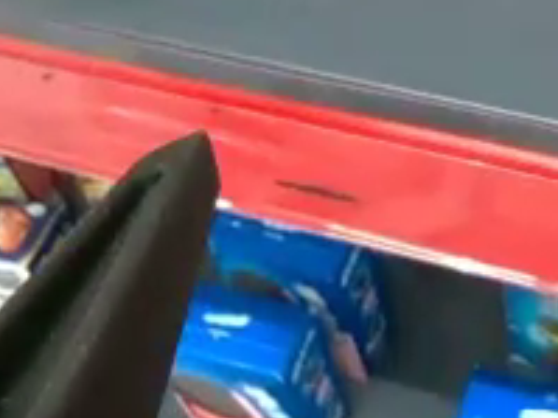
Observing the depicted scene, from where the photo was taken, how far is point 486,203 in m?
0.25

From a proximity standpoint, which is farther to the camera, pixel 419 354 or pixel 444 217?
pixel 419 354

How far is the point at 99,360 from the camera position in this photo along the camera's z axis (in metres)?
0.09

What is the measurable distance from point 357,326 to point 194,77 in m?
0.33

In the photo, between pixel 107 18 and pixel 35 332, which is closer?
pixel 35 332

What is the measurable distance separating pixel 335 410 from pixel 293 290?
92 mm

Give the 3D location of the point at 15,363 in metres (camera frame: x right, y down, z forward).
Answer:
(-0.023, 0.014, 0.092)

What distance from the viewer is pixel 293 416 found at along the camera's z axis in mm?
552

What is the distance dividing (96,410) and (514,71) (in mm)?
185

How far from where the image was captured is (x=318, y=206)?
0.28m

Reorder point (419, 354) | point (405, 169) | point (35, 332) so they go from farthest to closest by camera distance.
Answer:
point (419, 354) → point (405, 169) → point (35, 332)

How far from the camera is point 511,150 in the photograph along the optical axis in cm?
24.0

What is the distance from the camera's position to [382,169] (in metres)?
0.27

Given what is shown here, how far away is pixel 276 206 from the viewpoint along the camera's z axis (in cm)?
29.4

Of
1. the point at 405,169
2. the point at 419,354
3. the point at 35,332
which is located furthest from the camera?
the point at 419,354

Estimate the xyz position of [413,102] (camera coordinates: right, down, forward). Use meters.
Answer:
(0.037, -0.029, 0.251)

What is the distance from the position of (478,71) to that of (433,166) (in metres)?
0.03

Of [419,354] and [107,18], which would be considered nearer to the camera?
[107,18]

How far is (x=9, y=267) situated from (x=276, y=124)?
14.87 inches

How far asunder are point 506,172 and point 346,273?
0.32 meters

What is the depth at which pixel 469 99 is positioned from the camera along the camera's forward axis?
245 mm

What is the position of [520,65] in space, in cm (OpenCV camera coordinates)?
(6.7, -4.0, 24.8)

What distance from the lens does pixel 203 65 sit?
0.927ft
